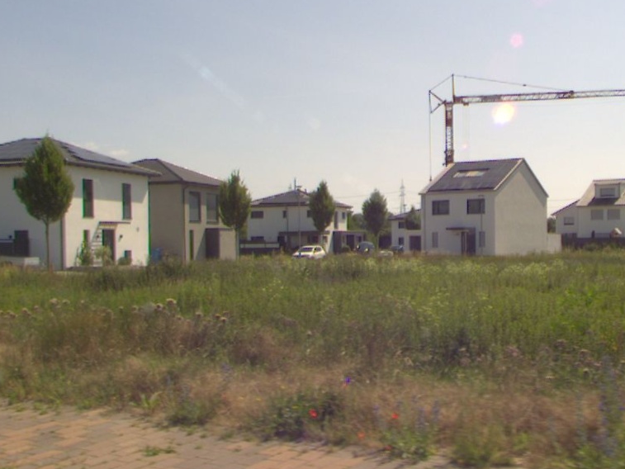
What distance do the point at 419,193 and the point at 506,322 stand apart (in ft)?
207

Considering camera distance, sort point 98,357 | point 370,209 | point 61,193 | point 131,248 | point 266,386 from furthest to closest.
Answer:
point 370,209, point 131,248, point 61,193, point 98,357, point 266,386

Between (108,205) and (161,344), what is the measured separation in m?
44.7

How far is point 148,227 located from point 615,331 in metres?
47.2

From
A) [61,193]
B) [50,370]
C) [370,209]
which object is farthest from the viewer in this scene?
[370,209]

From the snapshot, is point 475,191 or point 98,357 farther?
point 475,191

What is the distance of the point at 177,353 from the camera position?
934cm

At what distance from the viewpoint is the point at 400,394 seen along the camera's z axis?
6624 millimetres

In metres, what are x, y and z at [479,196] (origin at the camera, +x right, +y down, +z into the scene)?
(15.20, -3.37, 72.35)

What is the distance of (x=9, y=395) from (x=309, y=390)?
3.30 metres

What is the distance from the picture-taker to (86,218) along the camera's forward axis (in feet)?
167

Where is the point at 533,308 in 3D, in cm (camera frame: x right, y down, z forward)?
(427, 136, 1523)

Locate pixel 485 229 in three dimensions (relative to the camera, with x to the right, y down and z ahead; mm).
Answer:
(15604, -465, 71937)

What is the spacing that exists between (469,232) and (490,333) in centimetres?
6032

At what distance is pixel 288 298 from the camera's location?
1748 cm

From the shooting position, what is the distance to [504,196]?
7301 centimetres

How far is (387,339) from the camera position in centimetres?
797

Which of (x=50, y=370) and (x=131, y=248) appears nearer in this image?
(x=50, y=370)

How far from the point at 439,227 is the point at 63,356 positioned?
223ft

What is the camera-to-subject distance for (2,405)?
25.5ft

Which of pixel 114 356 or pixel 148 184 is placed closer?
pixel 114 356

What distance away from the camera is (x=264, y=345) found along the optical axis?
9.10 metres

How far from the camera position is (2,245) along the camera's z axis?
47.8m
